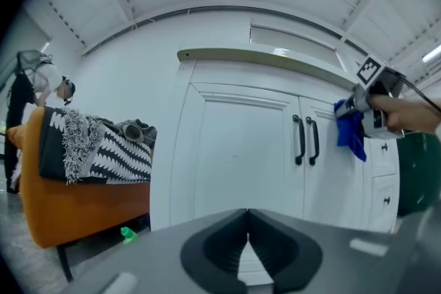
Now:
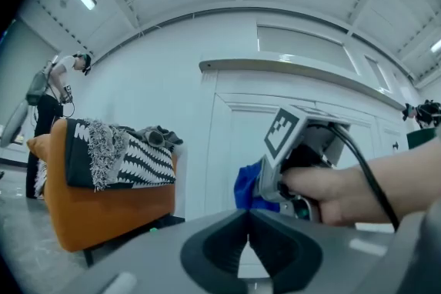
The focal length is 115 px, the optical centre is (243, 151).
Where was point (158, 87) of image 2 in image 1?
[144, 81]
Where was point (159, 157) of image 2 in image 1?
[136, 152]
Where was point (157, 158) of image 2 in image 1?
[134, 153]
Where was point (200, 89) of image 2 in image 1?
[175, 78]
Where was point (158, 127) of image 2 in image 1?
[137, 121]
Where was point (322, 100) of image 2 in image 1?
[306, 94]
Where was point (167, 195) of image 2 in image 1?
[143, 193]
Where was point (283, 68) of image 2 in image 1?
[267, 59]
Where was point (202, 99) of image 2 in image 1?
[175, 89]
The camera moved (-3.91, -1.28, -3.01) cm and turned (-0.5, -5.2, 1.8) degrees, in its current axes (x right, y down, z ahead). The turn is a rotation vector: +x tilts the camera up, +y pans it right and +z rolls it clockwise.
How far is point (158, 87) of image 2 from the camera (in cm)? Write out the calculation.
Match in image 1: (144, 81)
Lens distortion: too large to triangulate
Depth ≈ 86.5 cm
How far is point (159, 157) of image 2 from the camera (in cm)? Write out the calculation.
Match in image 1: (136, 152)
Lens distortion: too large to triangulate
Depth ≈ 50.5 cm
